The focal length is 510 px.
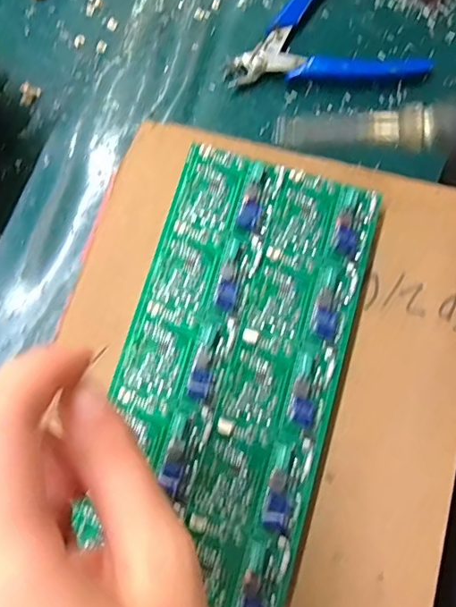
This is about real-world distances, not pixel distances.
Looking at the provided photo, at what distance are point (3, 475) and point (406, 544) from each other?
20.5 cm

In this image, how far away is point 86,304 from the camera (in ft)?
0.889

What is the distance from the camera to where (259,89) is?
12.52 inches

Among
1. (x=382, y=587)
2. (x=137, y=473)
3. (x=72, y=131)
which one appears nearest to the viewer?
(x=137, y=473)

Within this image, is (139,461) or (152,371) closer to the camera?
(139,461)

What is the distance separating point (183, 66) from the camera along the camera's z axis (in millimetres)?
323

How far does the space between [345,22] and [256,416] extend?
26.2 cm

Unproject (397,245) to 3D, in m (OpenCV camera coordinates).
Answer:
(0.091, -0.031, 0.275)

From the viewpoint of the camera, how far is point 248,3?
336 millimetres

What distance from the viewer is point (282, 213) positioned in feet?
0.882

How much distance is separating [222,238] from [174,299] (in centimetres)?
4.1

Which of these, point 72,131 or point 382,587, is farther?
point 72,131

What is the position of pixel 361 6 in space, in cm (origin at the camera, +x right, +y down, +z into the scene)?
(8.9, -19.8, 33.7)

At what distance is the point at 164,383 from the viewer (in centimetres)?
25.0

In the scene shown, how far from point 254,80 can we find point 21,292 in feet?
0.633

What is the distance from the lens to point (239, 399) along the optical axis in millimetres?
249

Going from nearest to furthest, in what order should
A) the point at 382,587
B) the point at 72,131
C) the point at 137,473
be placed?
the point at 137,473 → the point at 382,587 → the point at 72,131

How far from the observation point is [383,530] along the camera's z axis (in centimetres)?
24.9

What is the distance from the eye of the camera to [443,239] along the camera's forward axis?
271 mm

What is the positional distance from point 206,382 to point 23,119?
205 mm

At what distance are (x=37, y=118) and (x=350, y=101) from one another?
19.7cm

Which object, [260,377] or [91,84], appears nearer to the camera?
[260,377]

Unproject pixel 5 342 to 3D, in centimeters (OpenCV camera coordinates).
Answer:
(-12.5, 2.2, 28.1)
